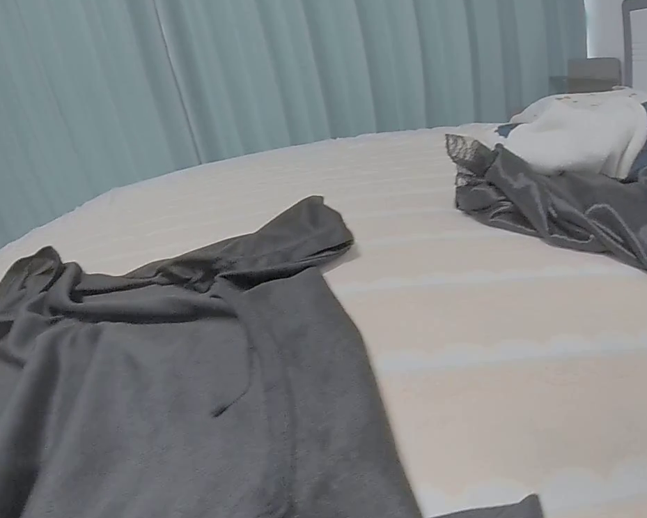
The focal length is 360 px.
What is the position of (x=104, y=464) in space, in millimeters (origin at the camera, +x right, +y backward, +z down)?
(-95, -120, 84)

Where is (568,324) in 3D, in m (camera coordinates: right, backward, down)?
(0.134, -0.177, 0.028)

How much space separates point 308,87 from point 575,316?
1531 mm

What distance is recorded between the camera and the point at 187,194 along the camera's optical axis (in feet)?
2.39

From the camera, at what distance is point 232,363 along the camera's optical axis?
0.18 meters

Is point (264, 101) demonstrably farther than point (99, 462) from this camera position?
Yes

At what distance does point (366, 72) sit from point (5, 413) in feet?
5.25

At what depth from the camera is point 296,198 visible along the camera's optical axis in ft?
1.63

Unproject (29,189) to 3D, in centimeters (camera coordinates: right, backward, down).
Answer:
(-168.9, -176.9, -51.9)

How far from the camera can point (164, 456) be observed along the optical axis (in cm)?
12.4

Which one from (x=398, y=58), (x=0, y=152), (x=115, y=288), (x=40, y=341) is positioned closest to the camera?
(x=40, y=341)

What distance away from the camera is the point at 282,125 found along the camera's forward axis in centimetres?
158.2

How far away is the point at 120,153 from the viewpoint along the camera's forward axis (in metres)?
1.67

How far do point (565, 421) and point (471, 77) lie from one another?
1.63m

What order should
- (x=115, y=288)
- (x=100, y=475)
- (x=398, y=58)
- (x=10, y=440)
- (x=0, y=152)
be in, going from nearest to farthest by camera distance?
(x=100, y=475) → (x=10, y=440) → (x=115, y=288) → (x=398, y=58) → (x=0, y=152)

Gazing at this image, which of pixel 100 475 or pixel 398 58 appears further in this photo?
pixel 398 58

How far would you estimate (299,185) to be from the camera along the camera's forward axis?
0.58 meters

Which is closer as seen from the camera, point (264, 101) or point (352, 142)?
point (352, 142)

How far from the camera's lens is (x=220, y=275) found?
26.3cm

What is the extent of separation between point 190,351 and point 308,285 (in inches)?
3.24

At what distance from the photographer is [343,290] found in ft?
0.78

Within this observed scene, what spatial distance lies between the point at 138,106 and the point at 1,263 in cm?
117.2

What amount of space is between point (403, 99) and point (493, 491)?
160.0 cm
